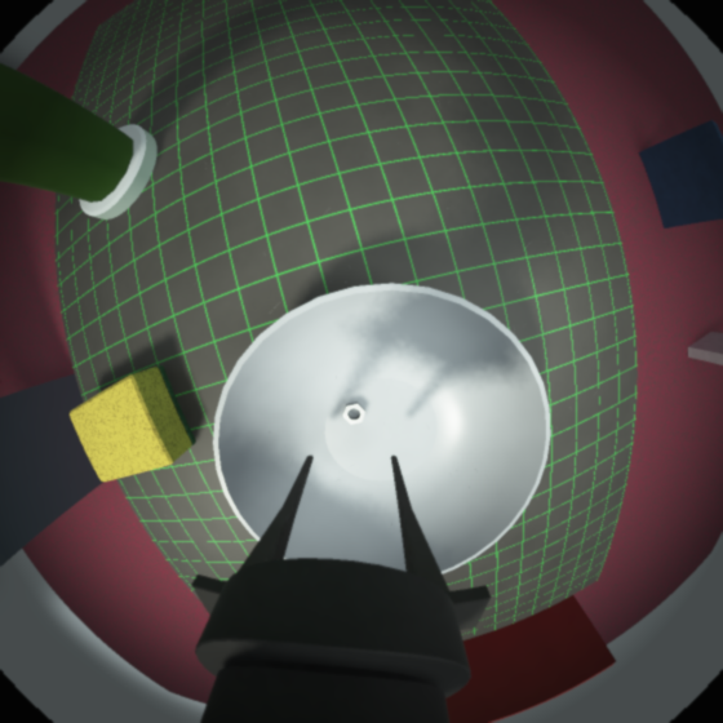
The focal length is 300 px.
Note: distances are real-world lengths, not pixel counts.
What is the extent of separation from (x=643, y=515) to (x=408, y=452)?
81.71 inches

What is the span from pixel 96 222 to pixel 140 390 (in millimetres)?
177

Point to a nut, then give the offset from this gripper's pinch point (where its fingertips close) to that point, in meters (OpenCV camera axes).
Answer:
(354, 418), offset (0.001, -0.021, 0.021)

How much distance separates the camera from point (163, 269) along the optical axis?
0.184 m

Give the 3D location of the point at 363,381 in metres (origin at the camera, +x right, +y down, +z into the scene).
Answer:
(0.001, 0.013, 0.195)

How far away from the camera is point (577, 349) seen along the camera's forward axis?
0.196 meters

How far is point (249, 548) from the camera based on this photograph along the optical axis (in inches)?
8.93

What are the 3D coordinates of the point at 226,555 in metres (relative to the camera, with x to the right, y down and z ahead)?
(-0.135, 0.195, 0.230)

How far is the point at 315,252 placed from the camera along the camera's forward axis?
0.184 meters

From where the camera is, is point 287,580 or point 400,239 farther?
point 400,239

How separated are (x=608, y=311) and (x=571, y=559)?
297 mm

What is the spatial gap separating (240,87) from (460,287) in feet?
0.816

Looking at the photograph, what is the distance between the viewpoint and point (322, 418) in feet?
0.652

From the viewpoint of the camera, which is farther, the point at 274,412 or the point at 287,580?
the point at 274,412

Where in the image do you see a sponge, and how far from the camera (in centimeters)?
[133,426], 16.3 centimeters

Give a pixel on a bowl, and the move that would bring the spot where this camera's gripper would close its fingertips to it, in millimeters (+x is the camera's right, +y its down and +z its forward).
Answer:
[416,408], offset (44, -27, 24)

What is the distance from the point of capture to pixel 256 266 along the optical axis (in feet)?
0.608

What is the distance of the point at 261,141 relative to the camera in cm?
16.8

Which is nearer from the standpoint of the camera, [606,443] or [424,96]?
[424,96]

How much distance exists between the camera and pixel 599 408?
206 mm
